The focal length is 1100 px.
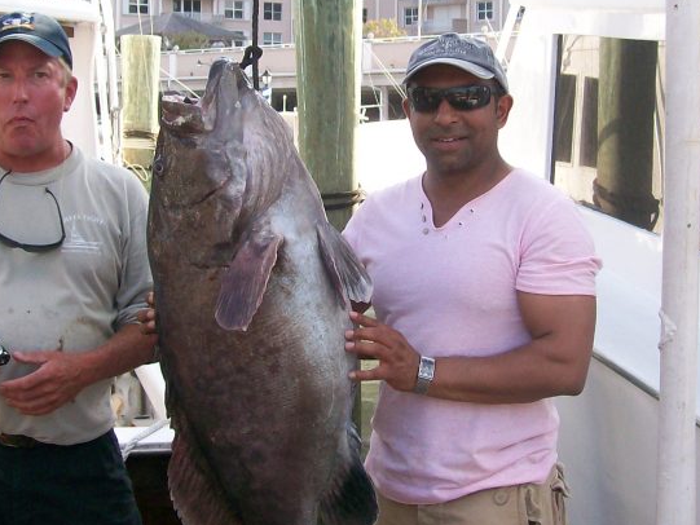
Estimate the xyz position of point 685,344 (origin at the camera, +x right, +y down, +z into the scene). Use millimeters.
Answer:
(703, 172, 2336)

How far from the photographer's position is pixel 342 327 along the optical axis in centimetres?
243

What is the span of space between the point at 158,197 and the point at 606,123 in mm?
2738

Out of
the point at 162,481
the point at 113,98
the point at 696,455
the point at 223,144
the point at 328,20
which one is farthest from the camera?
the point at 113,98

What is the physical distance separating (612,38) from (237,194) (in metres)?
2.65

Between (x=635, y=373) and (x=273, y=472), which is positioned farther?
(x=635, y=373)

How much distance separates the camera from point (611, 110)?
4.58 metres

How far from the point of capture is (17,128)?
9.27 feet

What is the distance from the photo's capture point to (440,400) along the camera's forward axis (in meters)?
2.54

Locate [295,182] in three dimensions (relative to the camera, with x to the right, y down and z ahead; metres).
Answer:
(-0.12, -0.18, 2.42)

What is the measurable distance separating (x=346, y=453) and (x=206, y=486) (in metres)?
0.35

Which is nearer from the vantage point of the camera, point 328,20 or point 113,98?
point 328,20

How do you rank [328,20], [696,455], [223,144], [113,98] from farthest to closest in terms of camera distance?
[113,98]
[328,20]
[696,455]
[223,144]

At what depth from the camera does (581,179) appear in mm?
4929

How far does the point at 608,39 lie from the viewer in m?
4.55

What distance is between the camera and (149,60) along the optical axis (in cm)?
1755

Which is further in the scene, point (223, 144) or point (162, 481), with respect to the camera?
point (162, 481)

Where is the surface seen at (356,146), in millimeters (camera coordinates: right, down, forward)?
(34, -626, 5920)

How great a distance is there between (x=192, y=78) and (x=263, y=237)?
142 ft

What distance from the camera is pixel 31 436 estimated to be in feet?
9.28

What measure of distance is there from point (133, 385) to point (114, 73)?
11.0 ft

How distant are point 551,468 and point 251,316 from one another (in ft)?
2.72

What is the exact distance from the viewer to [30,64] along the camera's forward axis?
284 cm
